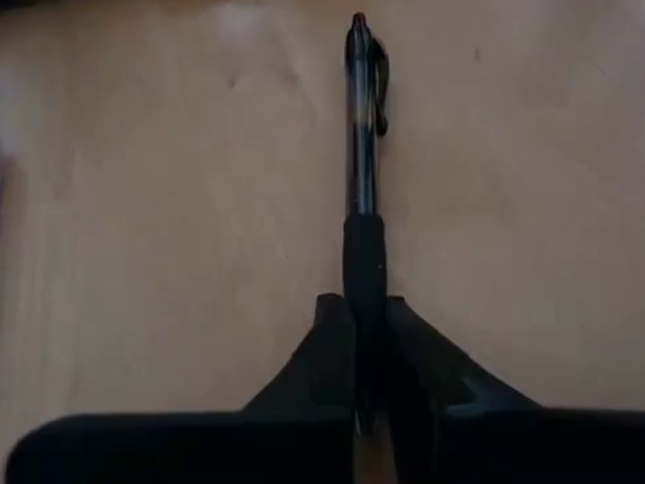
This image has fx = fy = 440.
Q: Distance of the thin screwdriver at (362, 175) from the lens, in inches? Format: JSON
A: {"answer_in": 4.4}
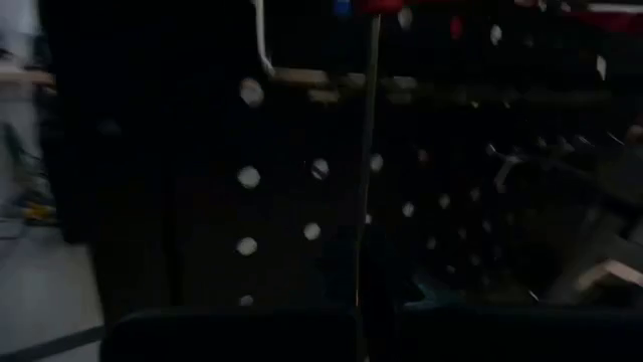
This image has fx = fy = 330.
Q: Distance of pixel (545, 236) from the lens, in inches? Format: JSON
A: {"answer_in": 12.8}
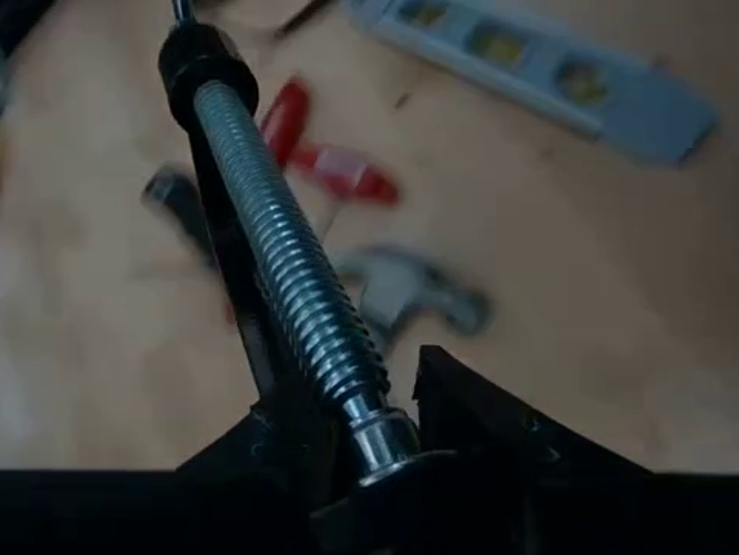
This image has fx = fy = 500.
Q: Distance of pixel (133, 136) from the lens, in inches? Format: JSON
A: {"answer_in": 16.5}
